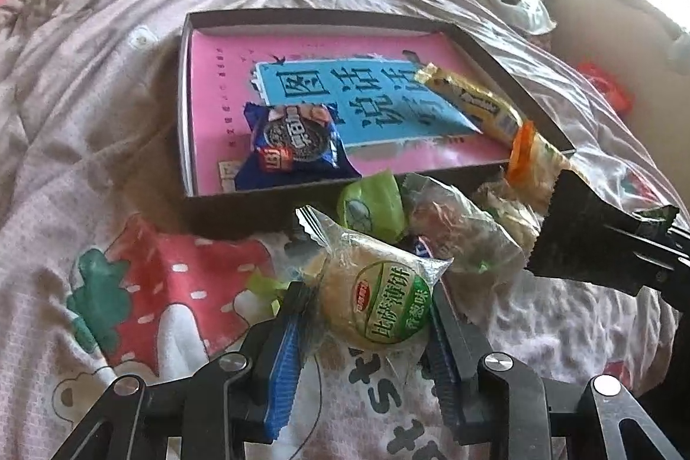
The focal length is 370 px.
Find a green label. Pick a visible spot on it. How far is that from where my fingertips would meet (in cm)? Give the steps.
Where the fingertips would meet: pixel (369, 294), depth ~ 13.1 cm
Green label: pixel (392, 296), depth ~ 10.5 cm
Ahead = object depth - fingertip depth = 10.5 - 13.1 = -2.6 cm
Right of the fingertips ~ 0.7 cm
Down from the fingertips ~ -0.6 cm
Straight-line distance = sqrt(ahead**2 + right**2 + down**2) = sqrt((-2.6)**2 + 0.7**2 + (-0.6)**2) = 2.8 cm
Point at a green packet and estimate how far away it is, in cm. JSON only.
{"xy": [368, 206], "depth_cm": 18.9}
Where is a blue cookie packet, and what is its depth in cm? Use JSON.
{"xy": [296, 142], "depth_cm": 21.0}
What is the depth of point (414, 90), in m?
0.33
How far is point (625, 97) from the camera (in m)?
1.28
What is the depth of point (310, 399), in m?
0.15
